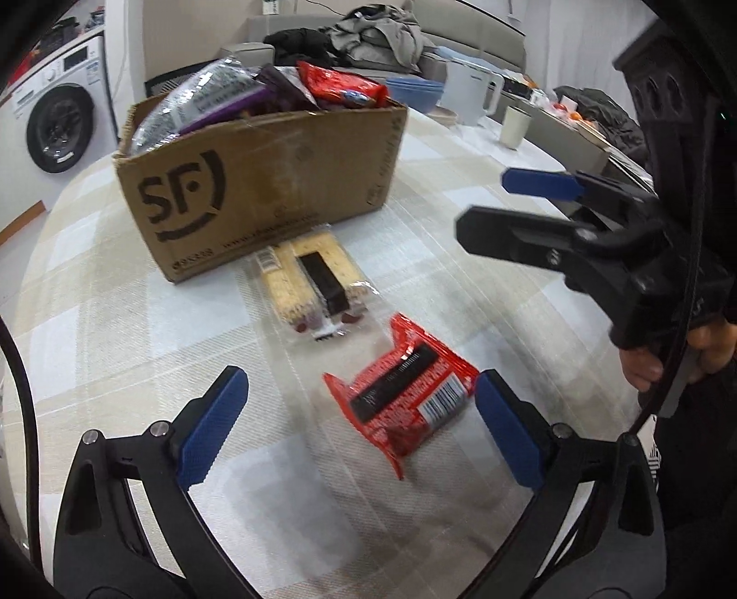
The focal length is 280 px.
Distance of the point at (221,285) from the lens (mm)? A rough figure will do.

220

Length of the straight line joining the red snack packet at (406,396) and the white kettle at (470,92) (mm)? A rough figure will do.

1283

Find the distance between the cardboard SF box at (258,194) and the camera. Give it in mm. A rough figure will do.

192

Estimate the depth separation of the white kettle at (470,92) relative to the red snack packet at (406,396). Give it in mm. A rough figure will do.

793

Say which is more distant from the camera: the cup at (514,125) or the point at (229,500).

cup at (514,125)

From the camera's point of view, is the point at (420,500) or the point at (271,143) farther away?

point at (271,143)

